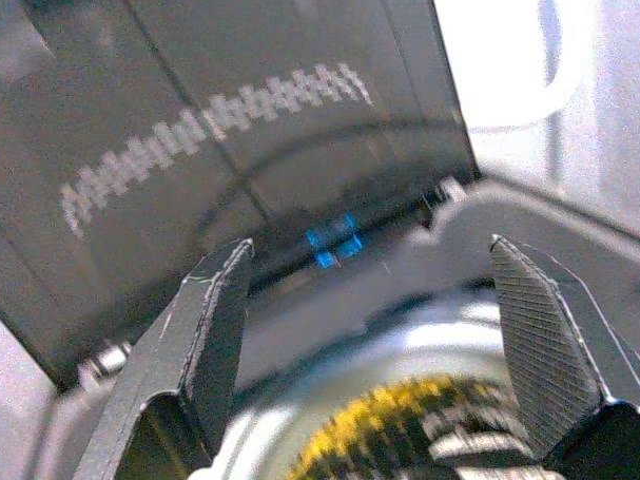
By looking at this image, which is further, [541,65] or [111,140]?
[541,65]

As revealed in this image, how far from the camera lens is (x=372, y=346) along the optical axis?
0.489 metres

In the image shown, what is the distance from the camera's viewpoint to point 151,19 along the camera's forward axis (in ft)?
0.983

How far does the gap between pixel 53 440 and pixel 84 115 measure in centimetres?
23.3

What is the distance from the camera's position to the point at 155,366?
7.0 cm

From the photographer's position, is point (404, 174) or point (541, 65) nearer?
point (404, 174)

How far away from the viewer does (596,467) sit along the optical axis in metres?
0.070

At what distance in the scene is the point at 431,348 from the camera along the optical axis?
19.45 inches

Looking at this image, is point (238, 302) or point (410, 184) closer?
point (238, 302)

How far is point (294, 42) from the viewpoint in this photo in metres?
0.337

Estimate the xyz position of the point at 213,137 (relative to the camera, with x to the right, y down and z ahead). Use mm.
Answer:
(-86, -82, 344)

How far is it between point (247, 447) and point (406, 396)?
0.701 feet

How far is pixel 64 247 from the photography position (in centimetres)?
33.5

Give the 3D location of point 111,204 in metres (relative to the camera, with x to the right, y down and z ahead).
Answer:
(-0.163, -0.028, 0.335)

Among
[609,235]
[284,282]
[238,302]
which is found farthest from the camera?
[284,282]

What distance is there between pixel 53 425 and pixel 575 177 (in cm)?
80.0

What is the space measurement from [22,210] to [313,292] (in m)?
0.236

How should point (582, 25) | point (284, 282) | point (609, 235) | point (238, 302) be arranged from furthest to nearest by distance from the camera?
point (582, 25), point (284, 282), point (609, 235), point (238, 302)

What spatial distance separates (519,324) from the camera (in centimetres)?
9.2

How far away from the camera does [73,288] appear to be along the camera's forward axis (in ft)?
1.140

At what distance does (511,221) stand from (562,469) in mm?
329

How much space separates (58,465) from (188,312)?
295 mm

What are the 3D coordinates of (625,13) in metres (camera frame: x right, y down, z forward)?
(0.425, -0.315, 0.586)
